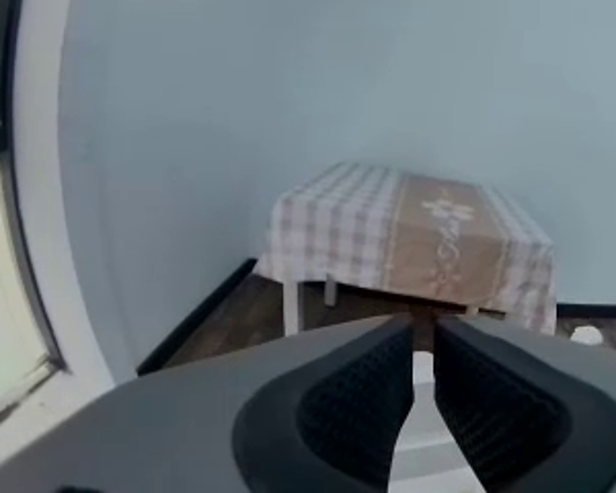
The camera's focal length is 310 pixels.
What distance is the spot at (594, 163) from the camera at? Answer in a sentence. Answer: The depth at the spot at (594, 163) is 102.2 centimeters.
How far apart are the spot at (267, 99) and the spot at (602, 296) in real space, point to point? Answer in a sentence. Answer: The straight-line distance between the spot at (267, 99) and the spot at (602, 296) is 214.2 centimeters.
Are the camera and the spot at (267, 99) separated by more than 300 centimeters? Write 1 for yes and 0 for no. Answer: 0
What's the distance from my viewpoint to the spot at (602, 296)? Answer in a sentence. Answer: The spot at (602, 296) sits 127.1 centimeters from the camera.
Estimate how far the spot at (536, 114) lies from the spot at (594, 163) in the physical scene. Answer in a sentence. Answer: The segment joining the spot at (594, 163) and the spot at (536, 114) has a length of 41.4 centimeters.
